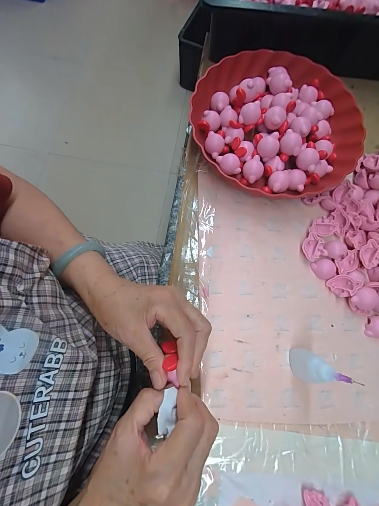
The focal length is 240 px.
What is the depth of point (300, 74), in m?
0.330
